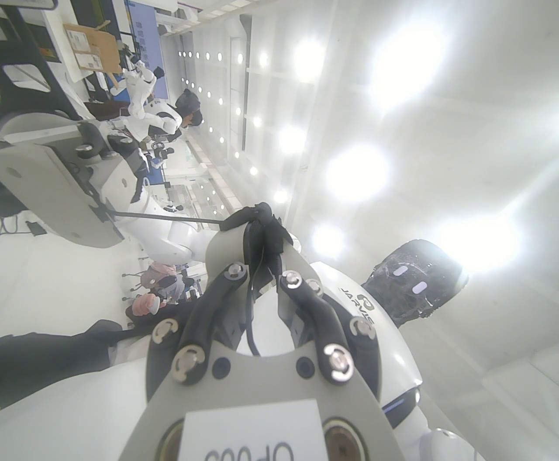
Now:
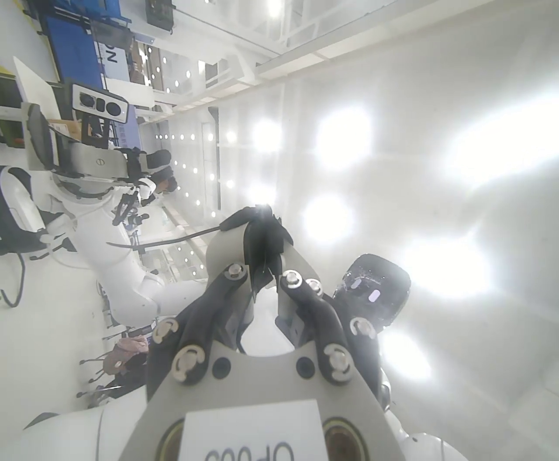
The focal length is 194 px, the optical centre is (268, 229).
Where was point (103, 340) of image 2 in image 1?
[139, 259]
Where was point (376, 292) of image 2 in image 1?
[423, 284]
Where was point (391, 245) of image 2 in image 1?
[427, 215]
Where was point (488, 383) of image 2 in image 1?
[479, 351]
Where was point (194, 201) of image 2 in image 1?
[218, 137]
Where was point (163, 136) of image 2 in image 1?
[187, 53]
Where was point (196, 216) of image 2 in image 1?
[219, 155]
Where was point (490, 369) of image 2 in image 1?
[485, 341]
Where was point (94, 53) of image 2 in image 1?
out of view
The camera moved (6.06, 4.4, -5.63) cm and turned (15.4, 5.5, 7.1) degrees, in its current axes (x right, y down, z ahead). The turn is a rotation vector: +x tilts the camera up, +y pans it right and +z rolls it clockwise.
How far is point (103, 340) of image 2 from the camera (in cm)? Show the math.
In image 1: (139, 259)
Lens distortion: small
Corrected for the turn = (139, 259) rotated by (-15.4, -5.5, -7.1) degrees = (104, 342)
Shift in y = 342 − 340 = 2 px, too small to triangulate
Depth by eye ≈ 397.8 cm
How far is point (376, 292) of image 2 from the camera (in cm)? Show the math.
In image 1: (423, 284)
Lens distortion: small
Corrected for the turn = (423, 284) rotated by (-15.4, -5.5, -7.1) degrees = (417, 319)
Shift in x = 417 − 376 = 41 px
Pixels from centre = 417 − 268 = 149 px
Depth = (focal length × move right − pixels from centre × move ahead) ÷ shift = (194 × 6.06 − 149 × (-5.63)) ÷ 41 = (1175.64 − (-838.87)) ÷ 41 = 2014.51 ÷ 41 = 49.1 cm
